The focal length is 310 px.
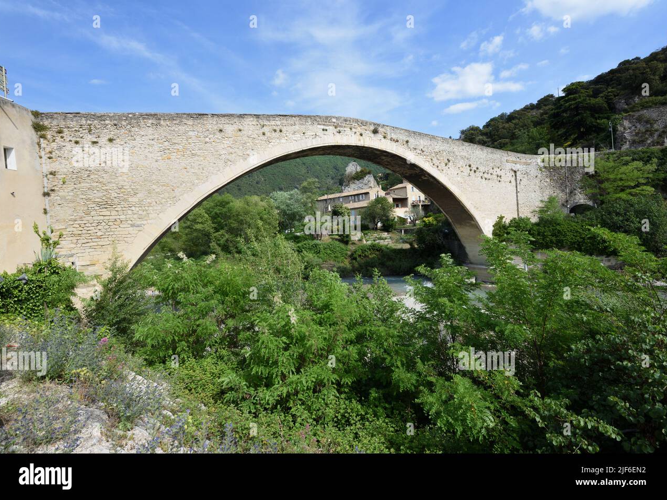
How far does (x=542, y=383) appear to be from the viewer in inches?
155

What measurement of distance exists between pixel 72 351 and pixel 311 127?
10.0 metres

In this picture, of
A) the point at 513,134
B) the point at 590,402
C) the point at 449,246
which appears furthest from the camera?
the point at 513,134

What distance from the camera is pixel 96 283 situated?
8.66 m

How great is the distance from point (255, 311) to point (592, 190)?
78.9 feet

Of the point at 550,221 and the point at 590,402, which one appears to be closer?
the point at 590,402

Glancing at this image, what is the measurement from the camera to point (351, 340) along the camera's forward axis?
5072 millimetres

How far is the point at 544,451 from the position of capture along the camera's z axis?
277cm

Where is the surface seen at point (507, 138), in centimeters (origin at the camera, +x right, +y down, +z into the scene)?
(2323, -1496, 4173)

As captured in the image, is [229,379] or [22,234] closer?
[229,379]

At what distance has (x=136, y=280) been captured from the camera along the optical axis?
6.70 meters

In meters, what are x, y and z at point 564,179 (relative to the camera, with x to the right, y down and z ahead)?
(15.74, -4.78, 21.32)

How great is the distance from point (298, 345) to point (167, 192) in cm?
738

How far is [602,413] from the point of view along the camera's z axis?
266cm

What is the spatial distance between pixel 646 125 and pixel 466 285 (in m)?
30.0

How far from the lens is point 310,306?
18.7ft

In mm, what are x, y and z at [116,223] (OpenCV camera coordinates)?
(-6234, -767, 8924)

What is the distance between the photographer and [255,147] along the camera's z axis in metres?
10.7

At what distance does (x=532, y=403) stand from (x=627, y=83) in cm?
4195

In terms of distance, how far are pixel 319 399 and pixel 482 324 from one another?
2533mm

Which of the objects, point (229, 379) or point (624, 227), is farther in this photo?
point (624, 227)

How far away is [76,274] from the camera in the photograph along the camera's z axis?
7.39 m

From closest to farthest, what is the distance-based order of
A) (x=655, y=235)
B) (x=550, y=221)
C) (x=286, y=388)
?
(x=286, y=388) → (x=655, y=235) → (x=550, y=221)
